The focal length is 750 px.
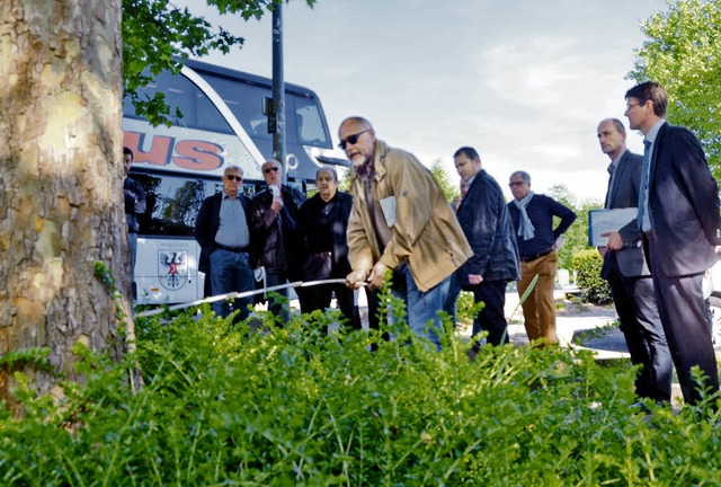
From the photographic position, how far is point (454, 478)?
1.86m

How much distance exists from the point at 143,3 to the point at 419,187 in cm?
386

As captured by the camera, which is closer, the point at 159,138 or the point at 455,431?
the point at 455,431

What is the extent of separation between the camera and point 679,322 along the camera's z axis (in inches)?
158

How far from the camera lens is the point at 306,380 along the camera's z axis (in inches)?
89.5

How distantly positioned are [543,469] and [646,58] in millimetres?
32966

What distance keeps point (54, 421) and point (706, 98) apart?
28.2 metres

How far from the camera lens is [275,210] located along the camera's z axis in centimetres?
732

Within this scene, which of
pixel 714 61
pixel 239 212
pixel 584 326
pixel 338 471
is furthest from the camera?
pixel 714 61

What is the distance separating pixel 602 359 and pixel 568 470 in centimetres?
541

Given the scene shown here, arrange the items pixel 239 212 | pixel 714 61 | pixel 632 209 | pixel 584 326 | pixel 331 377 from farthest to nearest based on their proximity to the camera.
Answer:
pixel 714 61, pixel 584 326, pixel 239 212, pixel 632 209, pixel 331 377

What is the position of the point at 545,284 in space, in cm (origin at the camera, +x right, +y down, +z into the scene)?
(188, 42, 761)

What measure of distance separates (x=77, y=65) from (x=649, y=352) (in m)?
3.76

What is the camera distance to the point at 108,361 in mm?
2465

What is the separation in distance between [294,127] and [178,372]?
533 inches

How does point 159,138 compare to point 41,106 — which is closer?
point 41,106

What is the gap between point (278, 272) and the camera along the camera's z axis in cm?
729

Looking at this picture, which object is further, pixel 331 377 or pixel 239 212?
pixel 239 212

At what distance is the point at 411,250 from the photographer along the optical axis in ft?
14.0

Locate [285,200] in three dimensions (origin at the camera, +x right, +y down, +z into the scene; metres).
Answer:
(-0.77, -0.45, 7.72)

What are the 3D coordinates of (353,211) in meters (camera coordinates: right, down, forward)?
(-0.05, -0.20, 4.75)

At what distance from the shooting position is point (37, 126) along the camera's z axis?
8.70 feet

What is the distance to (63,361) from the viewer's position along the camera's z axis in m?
2.58
